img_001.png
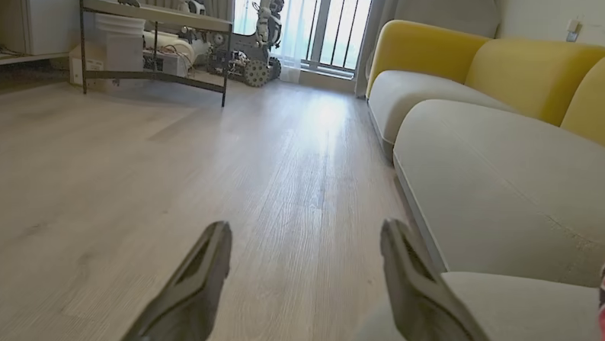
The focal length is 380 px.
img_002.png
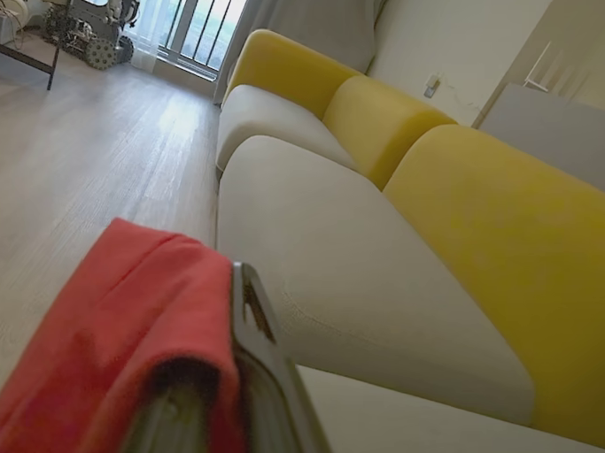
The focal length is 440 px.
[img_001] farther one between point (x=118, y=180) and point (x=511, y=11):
point (x=511, y=11)
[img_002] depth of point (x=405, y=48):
3.05m
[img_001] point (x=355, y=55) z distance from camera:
3.89m
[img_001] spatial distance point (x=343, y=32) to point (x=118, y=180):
3.20m
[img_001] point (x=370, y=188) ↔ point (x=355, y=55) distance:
2.76m
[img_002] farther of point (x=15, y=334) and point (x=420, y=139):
point (x=420, y=139)
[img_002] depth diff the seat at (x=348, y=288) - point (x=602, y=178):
-0.62m
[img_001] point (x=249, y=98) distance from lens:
2.66m
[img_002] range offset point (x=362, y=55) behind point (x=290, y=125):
1.67m
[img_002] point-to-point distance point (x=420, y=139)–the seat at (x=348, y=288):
1.12m
